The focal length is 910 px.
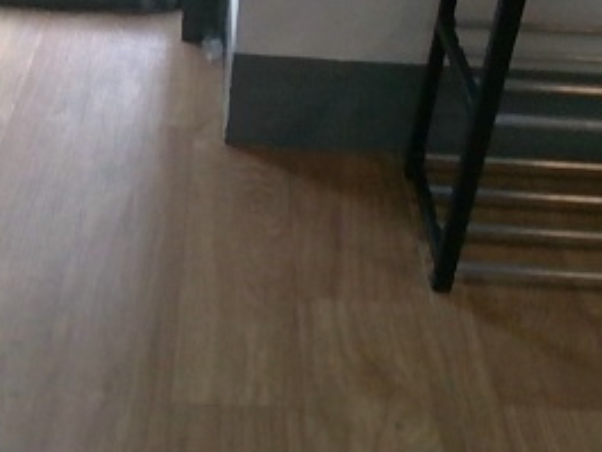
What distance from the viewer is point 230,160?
0.997 m

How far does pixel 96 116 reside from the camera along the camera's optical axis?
41.00 inches

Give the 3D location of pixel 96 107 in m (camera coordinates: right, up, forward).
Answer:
(-0.243, 0.140, 1.055)

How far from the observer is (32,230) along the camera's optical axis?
2.874 feet

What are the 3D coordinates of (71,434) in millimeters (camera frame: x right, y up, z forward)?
(-177, -160, 702)

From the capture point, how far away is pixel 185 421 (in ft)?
2.377

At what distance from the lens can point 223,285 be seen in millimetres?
842

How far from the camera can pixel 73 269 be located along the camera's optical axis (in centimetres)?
83.9

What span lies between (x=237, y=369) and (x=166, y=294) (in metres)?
0.106

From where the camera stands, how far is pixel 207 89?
110.7 cm

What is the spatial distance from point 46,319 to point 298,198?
29.5 cm

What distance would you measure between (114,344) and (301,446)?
0.587 feet

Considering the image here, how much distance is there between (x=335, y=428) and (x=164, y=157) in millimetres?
382

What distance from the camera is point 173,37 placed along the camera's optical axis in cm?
120.9

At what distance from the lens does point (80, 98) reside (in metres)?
1.071

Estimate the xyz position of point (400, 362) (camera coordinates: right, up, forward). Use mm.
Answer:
(81, -111, 792)

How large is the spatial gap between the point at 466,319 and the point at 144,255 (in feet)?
0.979
